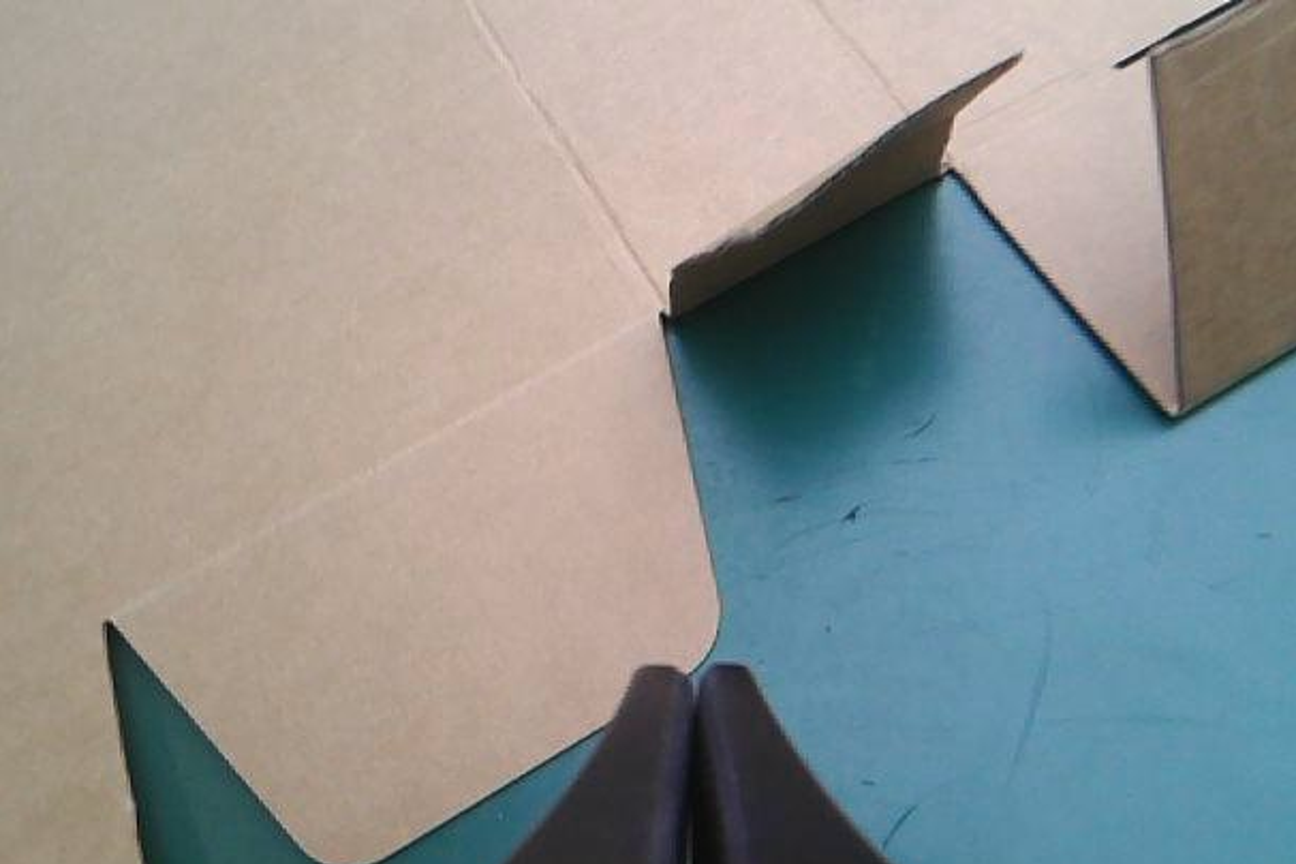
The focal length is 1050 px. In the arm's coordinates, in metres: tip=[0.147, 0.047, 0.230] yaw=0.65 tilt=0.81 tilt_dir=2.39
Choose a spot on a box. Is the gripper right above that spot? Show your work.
Box: at (362, 324)
Going straight down, the gripper lands at: (788, 852)
Gap right in the picture ≈ -0.129 m
Gap up in the picture ≈ 0.156 m
Picture right, in the arm's axes = (cos(yaw), sin(yaw)) = (cos(0.65), sin(0.65)) = (0.796, 0.605)
Picture up, in the arm's axes = (-sin(yaw), cos(yaw)) = (-0.605, 0.796)
Move = gap right × picture right + gap up × picture up = -0.129 × (0.796, 0.605) + 0.156 × (-0.605, 0.796) = (-0.197, 0.046) m
Goal = tip + move = (0.147, 0.047) + (-0.197, 0.046) = (-0.050, 0.093) m
Length of the move = √((-0.197)² + 0.046²) = 0.202 m
Lined up (within 0.02 m)? 0.202 ≥ 0.02, so no
